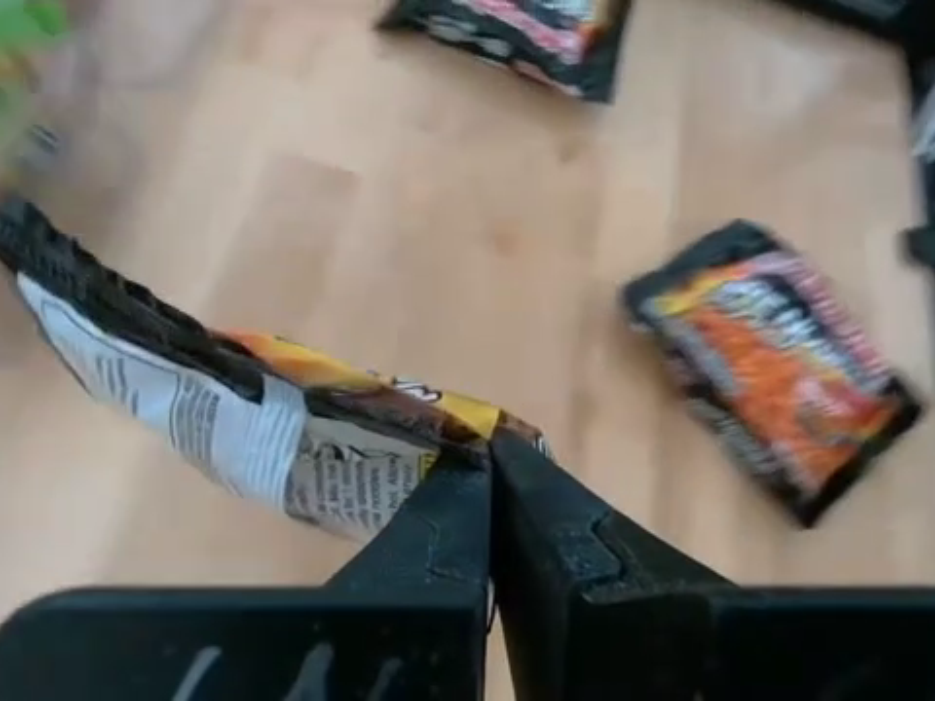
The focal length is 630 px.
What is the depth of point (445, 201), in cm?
35.3
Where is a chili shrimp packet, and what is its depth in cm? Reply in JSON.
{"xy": [318, 435], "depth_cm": 11.1}
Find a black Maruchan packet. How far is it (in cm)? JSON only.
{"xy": [548, 37], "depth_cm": 38.9}
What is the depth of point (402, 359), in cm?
31.0
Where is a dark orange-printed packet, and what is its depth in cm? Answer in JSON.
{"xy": [793, 390], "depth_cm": 31.4}
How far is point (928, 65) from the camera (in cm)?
49.2
